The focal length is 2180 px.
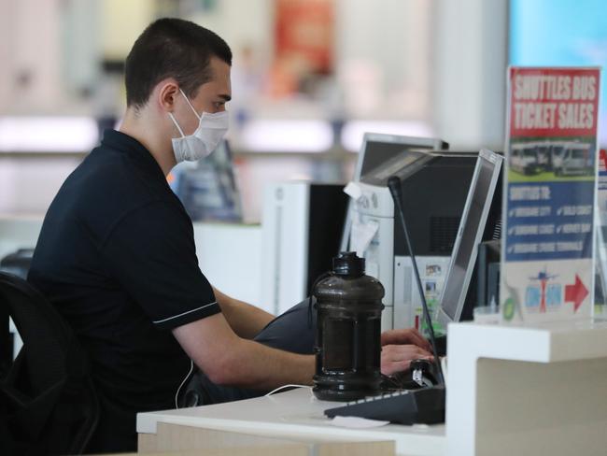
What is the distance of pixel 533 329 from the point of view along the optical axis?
9.84ft

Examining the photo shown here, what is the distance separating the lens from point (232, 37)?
50.2ft

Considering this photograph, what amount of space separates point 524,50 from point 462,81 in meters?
1.98

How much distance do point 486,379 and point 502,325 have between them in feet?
0.44

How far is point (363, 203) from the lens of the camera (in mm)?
5395

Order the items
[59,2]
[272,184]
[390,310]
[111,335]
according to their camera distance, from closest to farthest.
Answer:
[111,335]
[390,310]
[272,184]
[59,2]

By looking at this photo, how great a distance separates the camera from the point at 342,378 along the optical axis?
392 centimetres

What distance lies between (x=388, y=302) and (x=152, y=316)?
1.05 meters

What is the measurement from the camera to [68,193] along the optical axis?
4.32 m

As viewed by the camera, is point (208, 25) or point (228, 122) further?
point (208, 25)

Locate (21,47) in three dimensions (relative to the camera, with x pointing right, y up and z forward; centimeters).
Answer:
(-193, 124, 1490)

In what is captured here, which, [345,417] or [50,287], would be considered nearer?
[345,417]

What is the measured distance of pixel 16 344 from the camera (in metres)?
6.31

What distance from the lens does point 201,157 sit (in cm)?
487

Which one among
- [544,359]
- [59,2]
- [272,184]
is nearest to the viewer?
[544,359]

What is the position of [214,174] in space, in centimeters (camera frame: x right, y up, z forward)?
(-37, 22, 907)

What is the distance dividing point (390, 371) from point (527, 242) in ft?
3.57

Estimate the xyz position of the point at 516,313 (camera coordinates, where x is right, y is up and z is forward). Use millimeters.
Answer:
(304, -122, 3102)

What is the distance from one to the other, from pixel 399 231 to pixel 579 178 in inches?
73.0

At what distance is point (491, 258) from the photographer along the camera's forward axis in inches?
135

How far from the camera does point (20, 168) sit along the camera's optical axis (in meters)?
15.0

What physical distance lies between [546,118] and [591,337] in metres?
0.32
